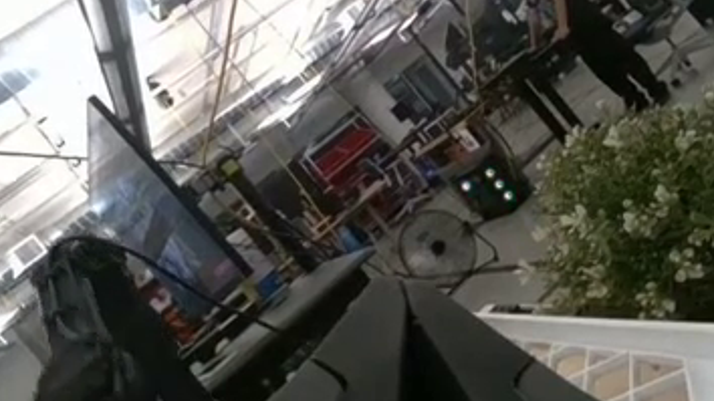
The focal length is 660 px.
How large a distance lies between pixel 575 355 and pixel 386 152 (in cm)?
356.1

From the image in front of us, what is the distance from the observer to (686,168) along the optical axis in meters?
0.377

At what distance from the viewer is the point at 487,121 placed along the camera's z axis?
3.783 m

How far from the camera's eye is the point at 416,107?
3.932 metres

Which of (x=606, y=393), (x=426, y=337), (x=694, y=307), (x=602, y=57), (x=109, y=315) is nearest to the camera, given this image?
(x=426, y=337)

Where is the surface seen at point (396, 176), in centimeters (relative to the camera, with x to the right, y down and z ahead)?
(22.9, -14.3, 387.9)

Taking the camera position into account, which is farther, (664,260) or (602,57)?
(602,57)

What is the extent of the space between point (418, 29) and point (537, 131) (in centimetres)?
94.2

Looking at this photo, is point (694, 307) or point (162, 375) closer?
point (694, 307)

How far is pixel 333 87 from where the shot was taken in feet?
12.929

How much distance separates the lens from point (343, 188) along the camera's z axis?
3.847m

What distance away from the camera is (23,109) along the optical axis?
11.782 feet

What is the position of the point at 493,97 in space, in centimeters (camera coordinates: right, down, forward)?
(78.4, -59.6, 381.4)

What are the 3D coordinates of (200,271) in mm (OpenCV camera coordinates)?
(-309, 139, 1291)

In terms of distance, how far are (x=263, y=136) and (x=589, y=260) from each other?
3549mm

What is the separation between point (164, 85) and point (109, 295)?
330.2 centimetres

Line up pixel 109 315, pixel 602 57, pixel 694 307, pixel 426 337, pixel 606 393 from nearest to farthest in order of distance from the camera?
pixel 426 337 → pixel 606 393 → pixel 694 307 → pixel 109 315 → pixel 602 57

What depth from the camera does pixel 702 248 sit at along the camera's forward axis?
362mm

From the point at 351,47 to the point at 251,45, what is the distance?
60.2 centimetres

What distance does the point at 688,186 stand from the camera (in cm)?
37.2

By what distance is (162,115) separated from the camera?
3.824 m

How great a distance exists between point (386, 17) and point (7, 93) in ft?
7.131

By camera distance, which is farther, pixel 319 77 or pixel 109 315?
pixel 319 77
